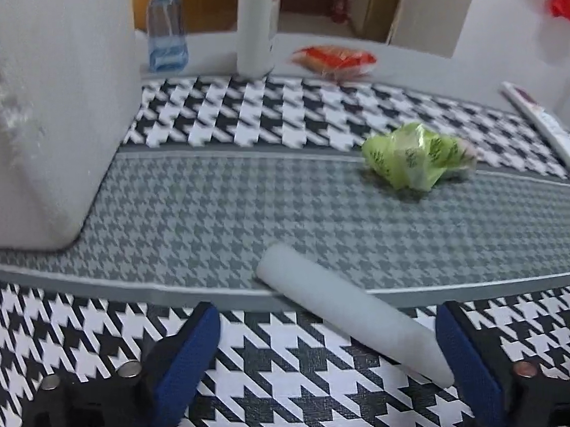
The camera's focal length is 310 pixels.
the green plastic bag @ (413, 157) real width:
1.7 in.
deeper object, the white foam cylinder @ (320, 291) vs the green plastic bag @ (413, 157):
The green plastic bag.
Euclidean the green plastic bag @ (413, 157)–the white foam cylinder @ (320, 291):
3.9 in.
